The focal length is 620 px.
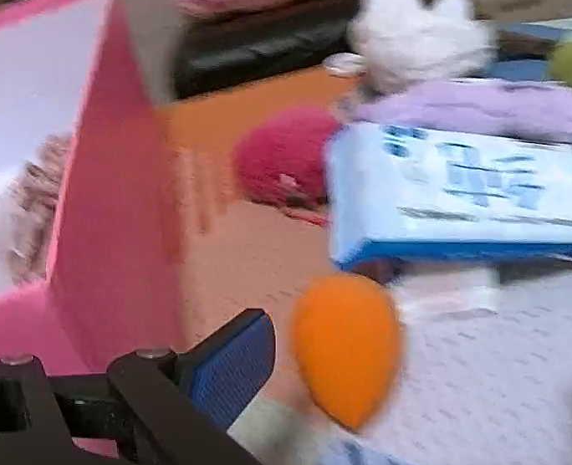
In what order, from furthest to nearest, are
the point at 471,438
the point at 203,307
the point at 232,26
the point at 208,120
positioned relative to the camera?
the point at 232,26 > the point at 208,120 > the point at 203,307 > the point at 471,438

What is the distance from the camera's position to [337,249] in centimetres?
22.4

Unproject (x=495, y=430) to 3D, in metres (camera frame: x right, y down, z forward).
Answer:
(0.067, 0.068, 0.194)

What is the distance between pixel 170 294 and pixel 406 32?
0.196 m

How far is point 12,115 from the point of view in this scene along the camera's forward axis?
39.3 cm

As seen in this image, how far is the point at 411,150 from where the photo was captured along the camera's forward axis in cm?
25.1

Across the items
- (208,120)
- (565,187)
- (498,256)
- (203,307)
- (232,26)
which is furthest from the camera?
(232,26)

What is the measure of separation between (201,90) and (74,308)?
2.638 ft

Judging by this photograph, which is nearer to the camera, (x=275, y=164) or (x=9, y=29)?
(x=275, y=164)

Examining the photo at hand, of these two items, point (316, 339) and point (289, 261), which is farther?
point (289, 261)

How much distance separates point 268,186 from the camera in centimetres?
31.0

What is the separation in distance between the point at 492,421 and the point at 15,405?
0.158 metres

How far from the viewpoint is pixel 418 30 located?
335 mm

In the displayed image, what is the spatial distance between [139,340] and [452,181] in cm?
13.5

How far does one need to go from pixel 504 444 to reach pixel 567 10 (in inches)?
48.25

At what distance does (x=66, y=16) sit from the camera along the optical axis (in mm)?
367

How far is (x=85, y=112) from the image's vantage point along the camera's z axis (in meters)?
0.198

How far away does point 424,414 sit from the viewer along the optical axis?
0.680 ft

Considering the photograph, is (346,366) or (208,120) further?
(208,120)

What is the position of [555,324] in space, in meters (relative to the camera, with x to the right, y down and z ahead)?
(0.101, 0.037, 0.221)

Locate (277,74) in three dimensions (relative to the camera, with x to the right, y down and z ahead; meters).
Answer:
(-0.017, -0.230, 0.904)

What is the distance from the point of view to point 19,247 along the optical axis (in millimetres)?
289

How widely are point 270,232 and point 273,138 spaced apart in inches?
1.81
